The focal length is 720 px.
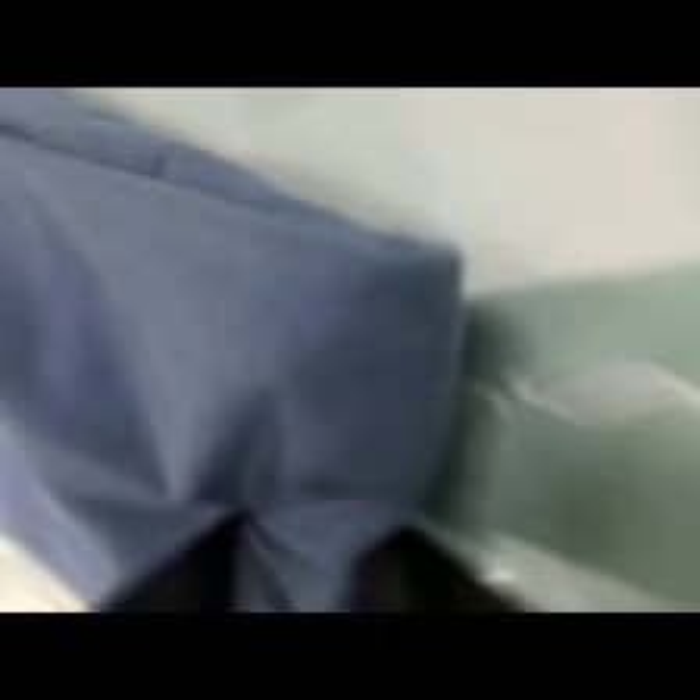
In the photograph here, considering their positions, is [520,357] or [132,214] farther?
[132,214]

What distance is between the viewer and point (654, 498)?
4.74 inches

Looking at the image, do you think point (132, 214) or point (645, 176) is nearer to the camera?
point (645, 176)

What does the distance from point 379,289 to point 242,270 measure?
36mm

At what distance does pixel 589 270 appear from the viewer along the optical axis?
0.11 metres

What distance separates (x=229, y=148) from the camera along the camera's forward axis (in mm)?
154

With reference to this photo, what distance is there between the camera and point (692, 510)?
0.382 ft

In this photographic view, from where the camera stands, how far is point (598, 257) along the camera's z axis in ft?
0.35

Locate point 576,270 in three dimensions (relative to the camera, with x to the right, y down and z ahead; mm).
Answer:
(42, -18, 111)

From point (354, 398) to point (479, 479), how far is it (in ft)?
0.10

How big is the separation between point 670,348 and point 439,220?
0.140ft

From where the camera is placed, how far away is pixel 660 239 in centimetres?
10.0

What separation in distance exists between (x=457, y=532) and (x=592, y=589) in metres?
0.03

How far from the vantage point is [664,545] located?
0.12 m

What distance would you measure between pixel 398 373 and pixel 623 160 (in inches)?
2.31

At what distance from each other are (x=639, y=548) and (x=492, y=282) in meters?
0.05

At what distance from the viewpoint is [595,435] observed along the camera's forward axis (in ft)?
0.40

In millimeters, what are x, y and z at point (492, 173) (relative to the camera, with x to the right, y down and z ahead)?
(30, -34, 113)

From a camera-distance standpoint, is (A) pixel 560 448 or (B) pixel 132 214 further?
(B) pixel 132 214

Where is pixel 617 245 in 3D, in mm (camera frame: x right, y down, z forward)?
(46, -21, 105)

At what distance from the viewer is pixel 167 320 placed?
0.18 metres
